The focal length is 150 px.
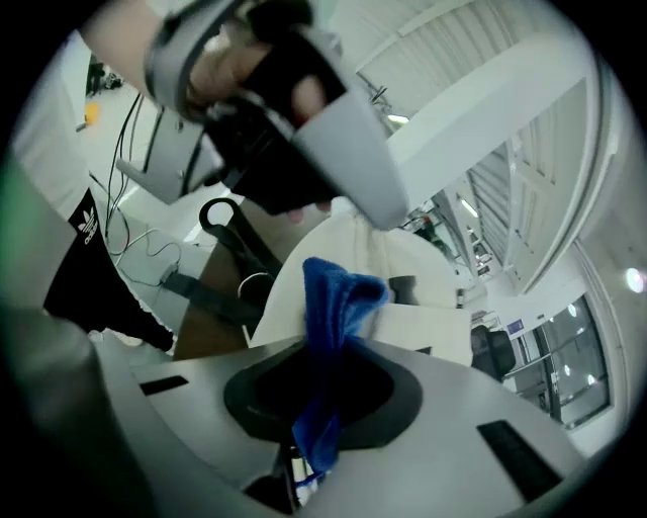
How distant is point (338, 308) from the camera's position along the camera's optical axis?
0.298 ft

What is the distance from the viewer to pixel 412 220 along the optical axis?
857 mm

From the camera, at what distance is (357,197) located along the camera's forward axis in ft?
0.25

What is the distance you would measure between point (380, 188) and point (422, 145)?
20.88 inches

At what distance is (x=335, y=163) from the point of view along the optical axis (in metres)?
0.06

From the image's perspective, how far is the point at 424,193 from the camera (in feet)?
1.71

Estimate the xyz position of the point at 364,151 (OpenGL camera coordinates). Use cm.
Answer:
(1.7, 5.0, -6.1)

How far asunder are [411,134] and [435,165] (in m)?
0.15

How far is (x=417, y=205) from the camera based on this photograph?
569 millimetres

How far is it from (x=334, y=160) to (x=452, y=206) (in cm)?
91.9

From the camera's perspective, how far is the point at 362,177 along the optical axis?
0.07 metres

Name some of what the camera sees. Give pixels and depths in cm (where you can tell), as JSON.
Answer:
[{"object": "blue cloth", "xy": [340, 303], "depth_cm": 9.2}, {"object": "backpack", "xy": [426, 303]}]

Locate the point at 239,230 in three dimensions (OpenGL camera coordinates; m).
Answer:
(-0.130, 0.043, -0.204)

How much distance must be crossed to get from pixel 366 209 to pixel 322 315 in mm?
66

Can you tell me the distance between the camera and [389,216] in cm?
8.1
